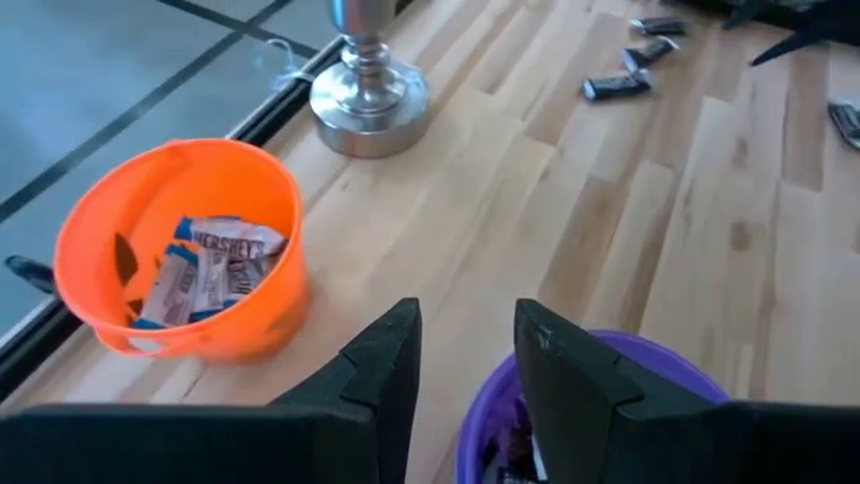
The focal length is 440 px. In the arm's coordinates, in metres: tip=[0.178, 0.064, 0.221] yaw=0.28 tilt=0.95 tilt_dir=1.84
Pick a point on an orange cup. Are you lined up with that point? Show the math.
Orange cup: at (202, 176)
Spot straight below the gripper: (446, 463)
Error right in the image ≈ -0.182 m
Error up in the image ≈ 0.181 m
Image right, in the arm's axes = (cos(yaw), sin(yaw)) = (cos(0.28), sin(0.28)) = (0.961, 0.276)
Image up, in the arm's axes = (-sin(yaw), cos(yaw)) = (-0.276, 0.961)
Move = error right × image right + error up × image up = -0.182 × (0.961, 0.276) + 0.181 × (-0.276, 0.961) = (-0.225, 0.124) m
Goal = tip + move = (0.178, 0.064) + (-0.225, 0.124) = (-0.047, 0.188) m
Length of the move = √((-0.225)² + 0.124²) = 0.257 m
Lined up (within 0.02 m)? 0.257 ≥ 0.02, so no
